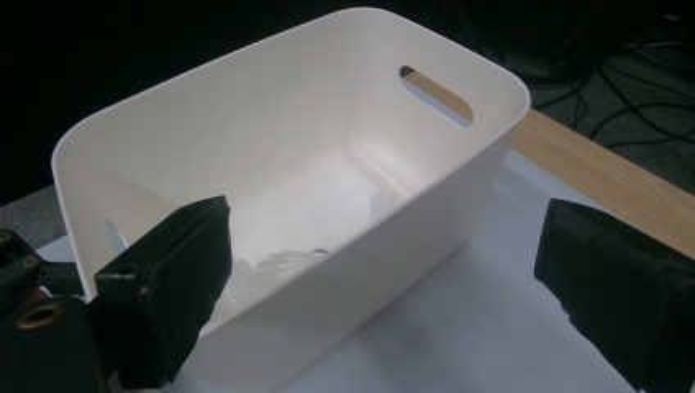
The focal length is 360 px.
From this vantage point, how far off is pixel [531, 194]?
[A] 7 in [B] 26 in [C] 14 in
[C] 14 in
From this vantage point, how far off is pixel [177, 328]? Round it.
3 in
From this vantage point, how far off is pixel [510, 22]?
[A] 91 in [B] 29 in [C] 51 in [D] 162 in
[C] 51 in
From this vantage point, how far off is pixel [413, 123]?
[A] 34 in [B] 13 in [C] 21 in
[B] 13 in
